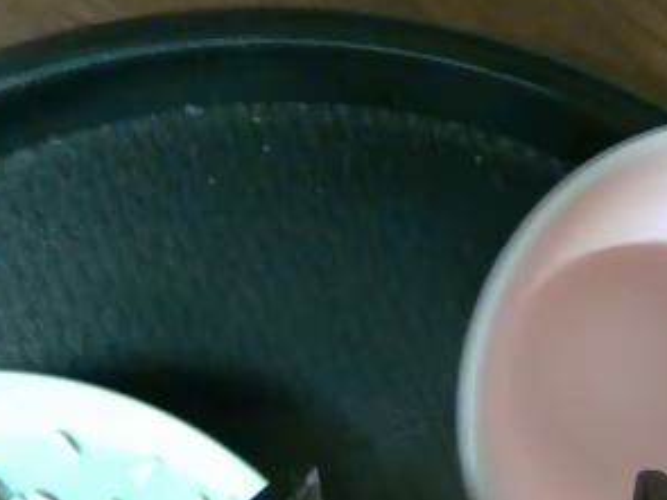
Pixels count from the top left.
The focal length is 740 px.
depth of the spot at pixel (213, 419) Around 181 millimetres.
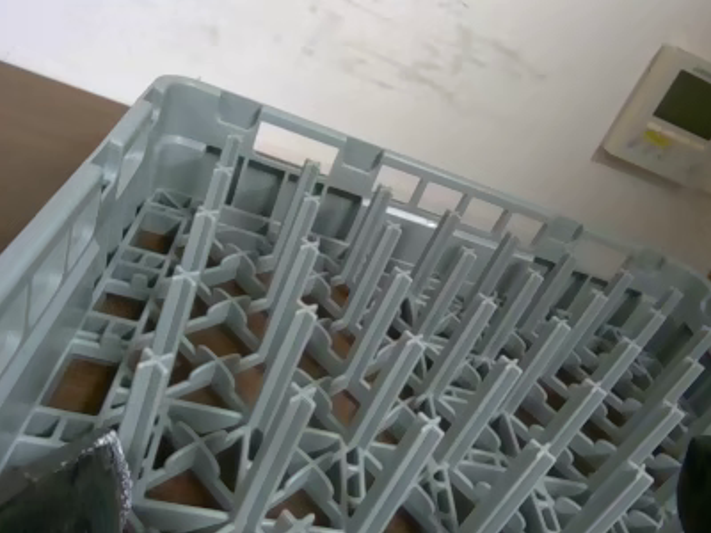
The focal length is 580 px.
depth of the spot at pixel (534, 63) Around 570 millimetres.
